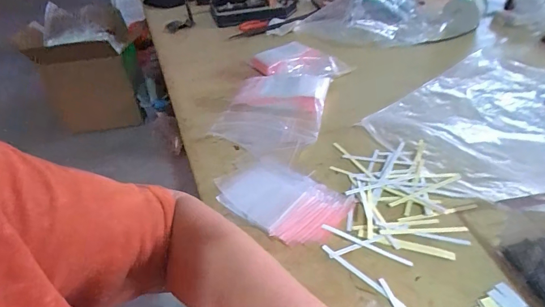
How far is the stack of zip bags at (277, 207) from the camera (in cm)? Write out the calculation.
Edge pixels: (228, 175), (337, 225)
Real size ~ 14.5 cm
Apparent size = sqrt((337 - 228)**2 + (225 - 175)**2) = 120 px
Focal length ~ 360 px
Distance = focal length * real size / apparent size = 360 * 14.5 / 120 = 43.5 cm
